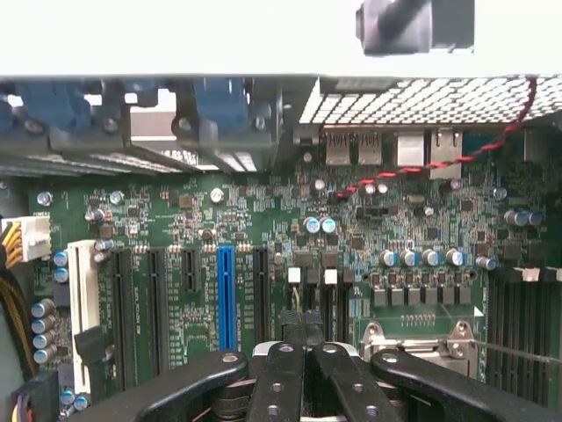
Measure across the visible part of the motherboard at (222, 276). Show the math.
Actual size ≈ 27.7 cm
Opposite edges: (35, 277), (491, 275)
Size in pixels = √((491 - 35)² + (277 - 275)²) = 456 px
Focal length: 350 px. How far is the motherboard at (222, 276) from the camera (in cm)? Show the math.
Depth = focal length · actual size / size in pixels = 350 · 27.7 / 456 = 21.3 cm
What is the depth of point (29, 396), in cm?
18.5
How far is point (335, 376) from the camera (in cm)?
8.9
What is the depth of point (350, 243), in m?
0.209
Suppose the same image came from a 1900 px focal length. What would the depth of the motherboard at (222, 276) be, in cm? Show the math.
Depth = focal length · actual size / size in pixels = 1900 · 27.7 / 456 = 115.4 cm
